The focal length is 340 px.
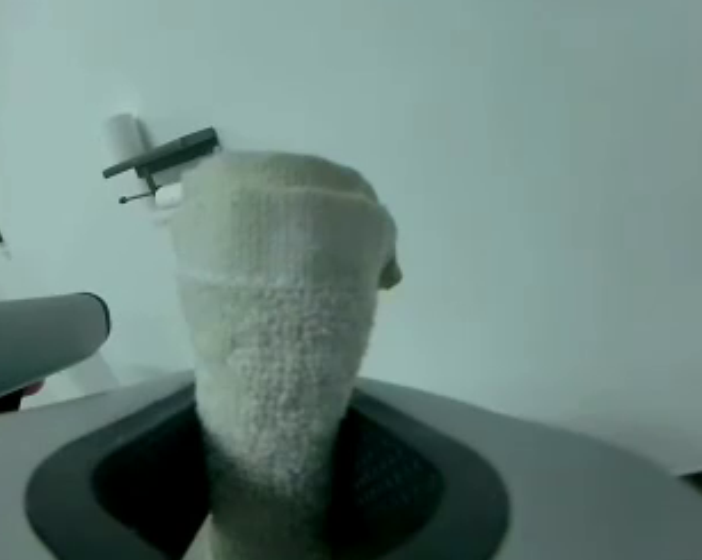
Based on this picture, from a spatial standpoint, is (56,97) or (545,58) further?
(56,97)

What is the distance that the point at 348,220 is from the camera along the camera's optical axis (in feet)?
0.250

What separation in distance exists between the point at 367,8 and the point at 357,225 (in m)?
0.495

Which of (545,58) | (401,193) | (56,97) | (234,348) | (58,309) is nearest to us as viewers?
(234,348)

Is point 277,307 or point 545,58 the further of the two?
point 545,58

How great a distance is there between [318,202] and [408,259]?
0.539 m

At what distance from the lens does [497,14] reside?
0.370m

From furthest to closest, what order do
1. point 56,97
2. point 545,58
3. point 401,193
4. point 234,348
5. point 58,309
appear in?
point 56,97, point 401,193, point 545,58, point 58,309, point 234,348

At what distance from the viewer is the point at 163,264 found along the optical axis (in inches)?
32.73

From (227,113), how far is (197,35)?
0.162 m

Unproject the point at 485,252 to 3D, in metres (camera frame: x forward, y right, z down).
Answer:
(0.552, 0.215, -0.039)

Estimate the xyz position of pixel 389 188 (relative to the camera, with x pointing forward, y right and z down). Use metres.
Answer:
(0.544, 0.065, -0.144)

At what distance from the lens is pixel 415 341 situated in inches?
27.08

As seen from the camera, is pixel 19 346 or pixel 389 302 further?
pixel 389 302

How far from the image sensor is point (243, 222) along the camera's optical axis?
6.8 centimetres

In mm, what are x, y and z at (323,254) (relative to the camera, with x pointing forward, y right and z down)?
(74, -6, -5)

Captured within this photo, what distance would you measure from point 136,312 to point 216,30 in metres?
0.918

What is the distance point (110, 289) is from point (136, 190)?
0.478 metres

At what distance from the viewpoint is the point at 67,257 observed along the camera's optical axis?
103.9cm

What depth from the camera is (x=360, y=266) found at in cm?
7.9

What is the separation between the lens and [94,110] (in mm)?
640

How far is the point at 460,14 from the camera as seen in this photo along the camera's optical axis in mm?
382

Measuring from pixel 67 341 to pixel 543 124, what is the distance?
547mm
